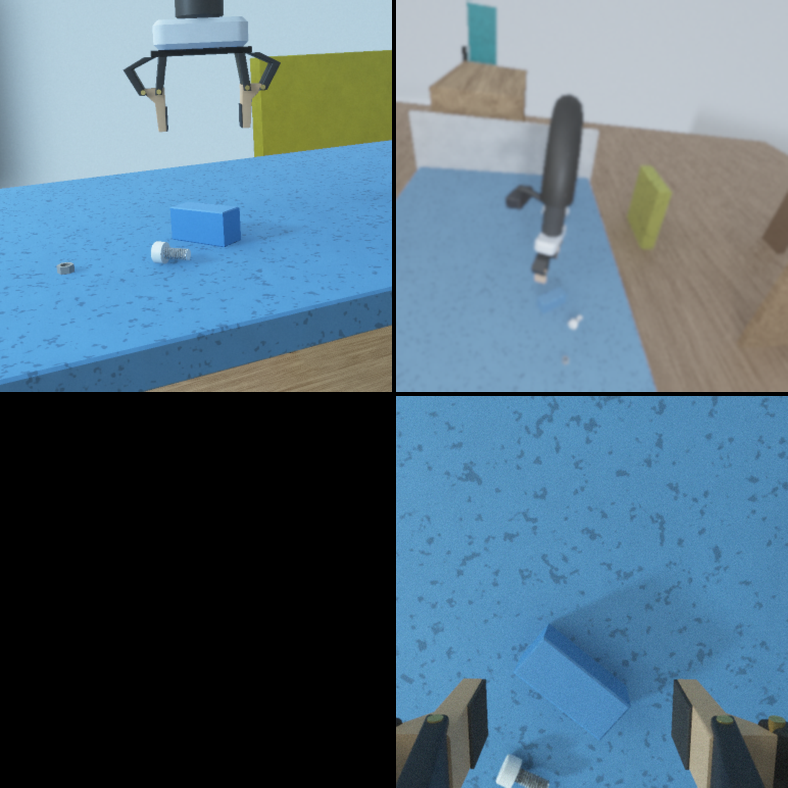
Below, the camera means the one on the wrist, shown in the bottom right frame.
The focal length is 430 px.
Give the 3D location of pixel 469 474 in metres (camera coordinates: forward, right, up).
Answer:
(0.252, -0.073, 0.070)

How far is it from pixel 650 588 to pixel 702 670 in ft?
0.208

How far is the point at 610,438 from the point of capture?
0.819 feet

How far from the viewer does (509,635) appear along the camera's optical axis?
26.9cm

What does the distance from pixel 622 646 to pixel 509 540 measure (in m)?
0.096

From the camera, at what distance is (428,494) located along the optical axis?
0.254 metres

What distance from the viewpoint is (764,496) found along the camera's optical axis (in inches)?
10.09

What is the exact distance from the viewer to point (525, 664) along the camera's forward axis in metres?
0.237

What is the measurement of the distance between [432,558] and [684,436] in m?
0.168

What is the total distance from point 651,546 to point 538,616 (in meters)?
0.082

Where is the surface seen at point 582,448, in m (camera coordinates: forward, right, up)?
(0.250, -0.006, 0.084)

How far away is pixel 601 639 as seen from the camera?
0.270 meters

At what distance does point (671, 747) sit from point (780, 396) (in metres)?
0.223

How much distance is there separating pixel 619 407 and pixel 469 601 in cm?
14.7

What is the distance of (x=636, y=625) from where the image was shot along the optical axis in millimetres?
268

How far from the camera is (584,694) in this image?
240 mm

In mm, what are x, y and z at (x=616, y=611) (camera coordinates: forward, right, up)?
(267, 15, -12)

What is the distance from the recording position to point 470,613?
266mm
